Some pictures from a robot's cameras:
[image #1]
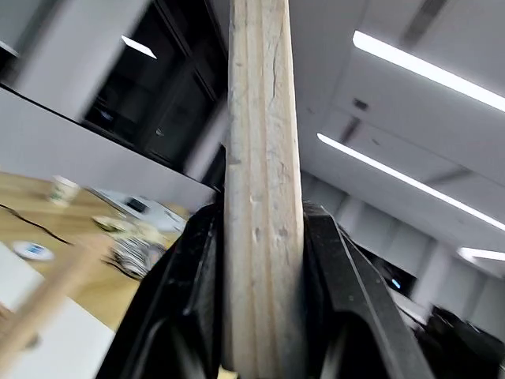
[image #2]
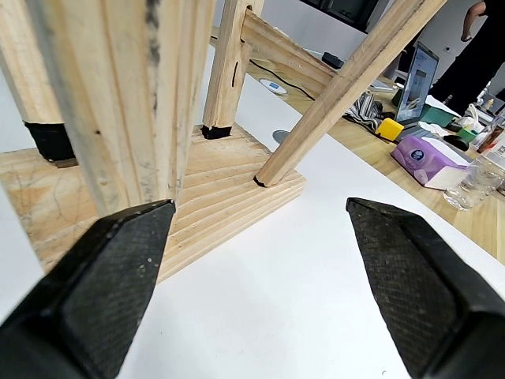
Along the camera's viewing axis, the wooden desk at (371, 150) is 57.9 cm out.
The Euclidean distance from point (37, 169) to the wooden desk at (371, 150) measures 60.0 cm.
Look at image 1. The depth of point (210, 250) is 6.2 cm.
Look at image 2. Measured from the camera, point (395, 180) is 49.4 cm away.
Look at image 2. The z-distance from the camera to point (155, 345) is 14.2 cm.
